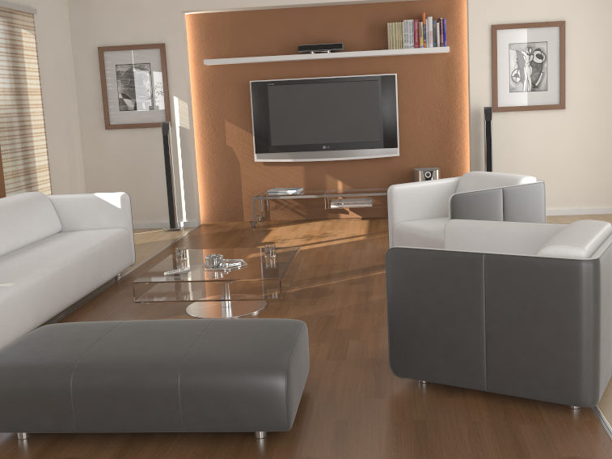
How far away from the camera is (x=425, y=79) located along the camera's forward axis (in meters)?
7.62

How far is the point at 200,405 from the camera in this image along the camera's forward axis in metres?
2.81

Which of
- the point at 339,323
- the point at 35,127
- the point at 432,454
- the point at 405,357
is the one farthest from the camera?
the point at 35,127

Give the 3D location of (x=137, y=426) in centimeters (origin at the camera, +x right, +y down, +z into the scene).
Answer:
(-66, 77, 287)

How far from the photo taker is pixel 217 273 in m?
4.44

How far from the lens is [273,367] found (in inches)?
110

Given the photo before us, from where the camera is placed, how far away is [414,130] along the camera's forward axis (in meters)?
7.73

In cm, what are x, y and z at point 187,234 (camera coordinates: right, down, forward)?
(-124, 5, 752)

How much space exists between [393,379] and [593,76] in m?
5.05

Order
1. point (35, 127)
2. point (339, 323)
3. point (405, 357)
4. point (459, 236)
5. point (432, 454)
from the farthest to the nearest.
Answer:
point (35, 127), point (339, 323), point (459, 236), point (405, 357), point (432, 454)

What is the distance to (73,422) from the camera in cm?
290

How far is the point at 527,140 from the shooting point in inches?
290

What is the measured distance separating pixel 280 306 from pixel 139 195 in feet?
12.3

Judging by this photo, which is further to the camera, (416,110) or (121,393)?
(416,110)

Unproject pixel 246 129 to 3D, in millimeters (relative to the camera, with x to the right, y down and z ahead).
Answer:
(-654, -1105, 7952)

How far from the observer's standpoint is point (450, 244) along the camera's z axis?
380 cm

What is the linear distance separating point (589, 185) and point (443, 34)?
2.19 meters

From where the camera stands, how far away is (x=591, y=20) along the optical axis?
7.07 m

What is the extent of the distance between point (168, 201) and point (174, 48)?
162 cm

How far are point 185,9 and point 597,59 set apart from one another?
429cm

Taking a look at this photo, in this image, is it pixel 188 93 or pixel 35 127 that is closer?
pixel 35 127

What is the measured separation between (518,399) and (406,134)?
4966mm

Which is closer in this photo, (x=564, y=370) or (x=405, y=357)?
(x=564, y=370)
